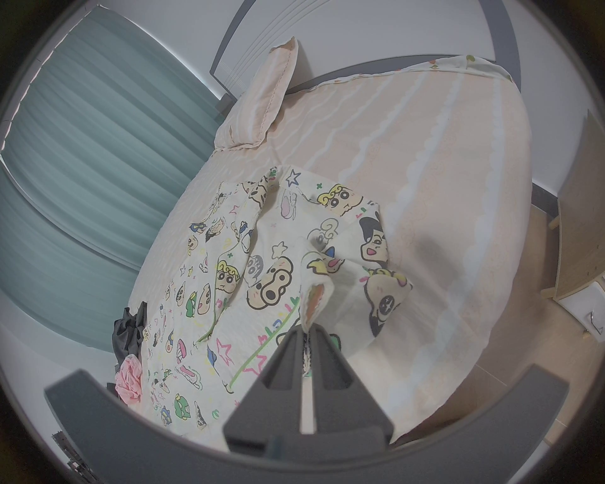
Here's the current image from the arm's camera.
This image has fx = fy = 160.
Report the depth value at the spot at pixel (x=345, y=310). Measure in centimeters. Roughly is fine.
About 8 cm.

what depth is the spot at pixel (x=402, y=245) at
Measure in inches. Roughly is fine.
About 5 in.

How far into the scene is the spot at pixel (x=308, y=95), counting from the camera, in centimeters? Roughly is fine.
About 44 cm.

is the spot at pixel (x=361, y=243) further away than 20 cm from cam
No.

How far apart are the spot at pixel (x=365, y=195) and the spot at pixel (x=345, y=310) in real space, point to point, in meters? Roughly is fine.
About 0.12 m.

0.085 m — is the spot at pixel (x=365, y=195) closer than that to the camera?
No.

